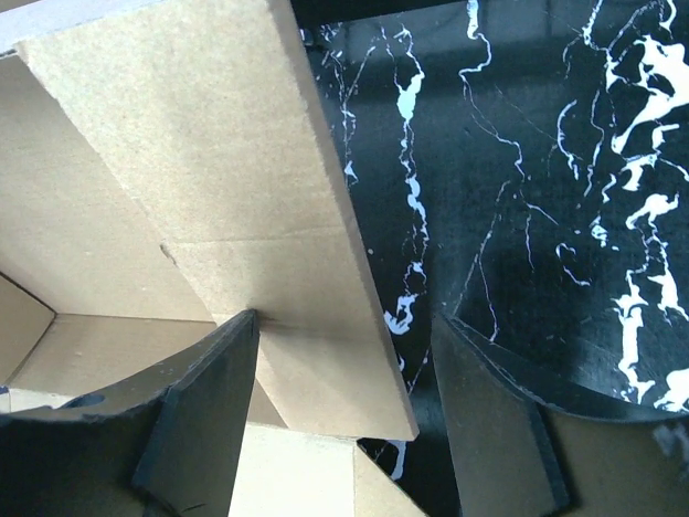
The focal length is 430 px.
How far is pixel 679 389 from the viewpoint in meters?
0.182

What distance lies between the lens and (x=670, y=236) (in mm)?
191

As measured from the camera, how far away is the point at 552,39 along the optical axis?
0.224m

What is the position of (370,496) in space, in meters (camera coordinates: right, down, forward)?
(0.013, 0.123, 0.221)

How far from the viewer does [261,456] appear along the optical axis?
0.243 meters

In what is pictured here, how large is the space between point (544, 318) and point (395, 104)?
144 mm

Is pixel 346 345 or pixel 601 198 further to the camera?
pixel 601 198

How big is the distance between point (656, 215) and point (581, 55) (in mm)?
89

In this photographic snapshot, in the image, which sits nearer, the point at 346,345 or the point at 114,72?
the point at 114,72

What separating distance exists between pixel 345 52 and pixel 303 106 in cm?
20.2

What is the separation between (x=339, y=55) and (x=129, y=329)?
22.2cm

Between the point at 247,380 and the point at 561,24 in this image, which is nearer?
the point at 247,380

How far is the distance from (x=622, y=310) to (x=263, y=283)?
164 millimetres

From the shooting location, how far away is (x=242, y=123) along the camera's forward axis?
100 mm

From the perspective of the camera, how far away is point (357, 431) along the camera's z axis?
182mm

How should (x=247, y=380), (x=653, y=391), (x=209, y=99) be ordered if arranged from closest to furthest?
(x=209, y=99) < (x=247, y=380) < (x=653, y=391)

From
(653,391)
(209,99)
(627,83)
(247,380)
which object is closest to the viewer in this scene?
(209,99)

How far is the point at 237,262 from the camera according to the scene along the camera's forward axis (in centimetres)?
13.3

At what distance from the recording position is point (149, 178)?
0.391 feet

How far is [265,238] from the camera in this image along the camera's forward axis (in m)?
0.123

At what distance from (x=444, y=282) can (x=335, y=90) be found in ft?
0.450

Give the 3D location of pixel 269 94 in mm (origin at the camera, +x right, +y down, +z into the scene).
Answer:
(-16, -35, 93)

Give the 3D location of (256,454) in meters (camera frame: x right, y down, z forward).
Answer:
(-0.050, 0.112, 0.244)
